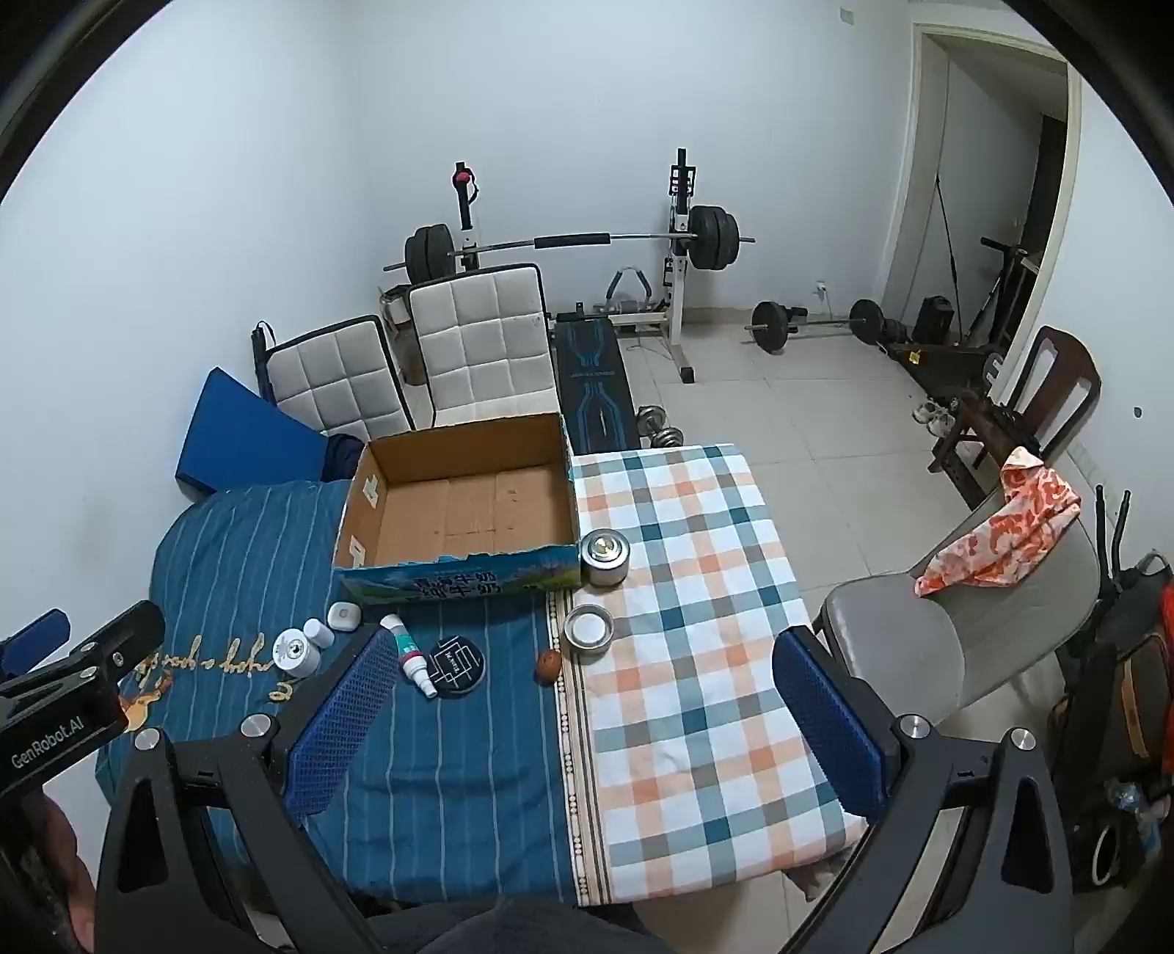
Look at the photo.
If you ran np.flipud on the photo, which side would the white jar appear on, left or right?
Left
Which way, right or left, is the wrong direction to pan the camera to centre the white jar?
Right
